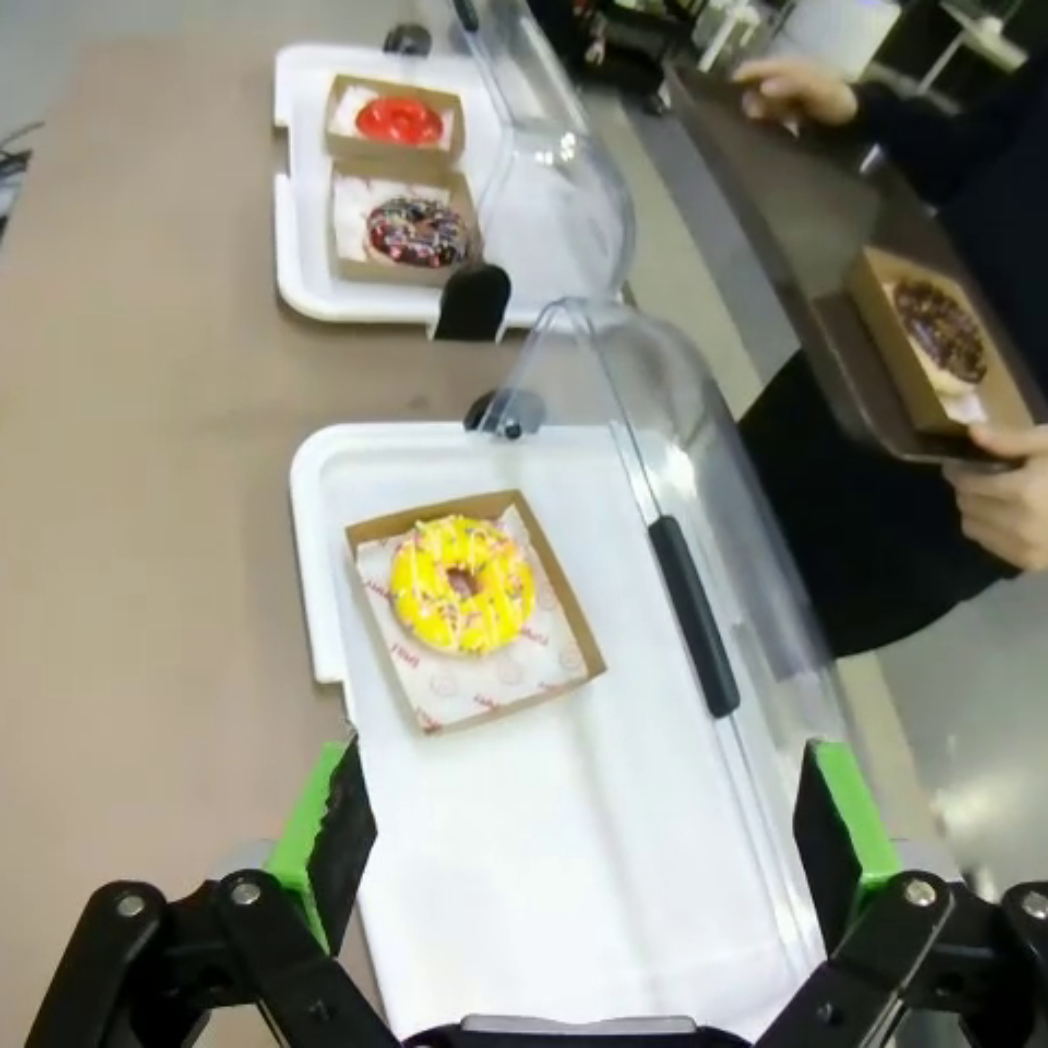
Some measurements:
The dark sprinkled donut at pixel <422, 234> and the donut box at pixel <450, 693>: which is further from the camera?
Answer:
The dark sprinkled donut
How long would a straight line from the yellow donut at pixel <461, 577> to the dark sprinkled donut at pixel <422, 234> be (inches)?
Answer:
12.2 in
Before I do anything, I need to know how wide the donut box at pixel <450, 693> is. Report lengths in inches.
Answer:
5.1 in
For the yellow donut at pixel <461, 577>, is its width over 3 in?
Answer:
Yes
